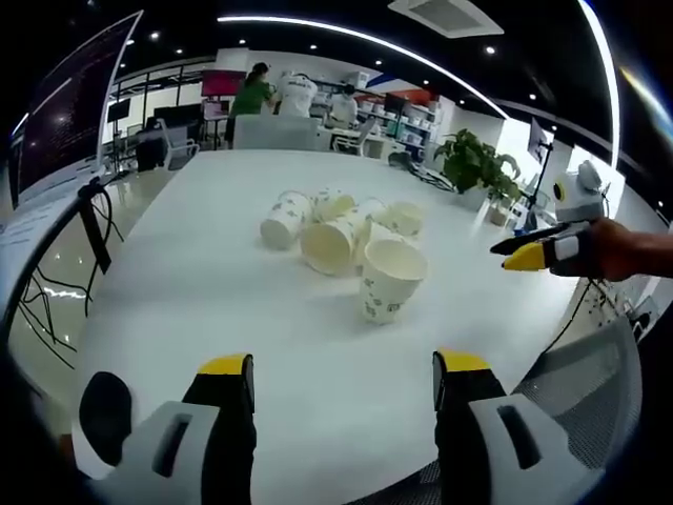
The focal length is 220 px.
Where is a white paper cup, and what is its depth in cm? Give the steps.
Location: (403, 216)
Opposite edges: (387, 210), (421, 227)
Span in the image = sqrt((421 - 387)^2 + (227 - 210)^2) = 38 px
Real span: about 6.2 cm
Depth = focal length * real span / span in the image = 220 * 6.2 / 38 = 35.9 cm
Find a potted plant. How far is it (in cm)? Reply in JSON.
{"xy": [473, 165], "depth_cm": 67.0}
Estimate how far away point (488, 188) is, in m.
0.72
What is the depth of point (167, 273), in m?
0.25
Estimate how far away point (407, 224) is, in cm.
34.6
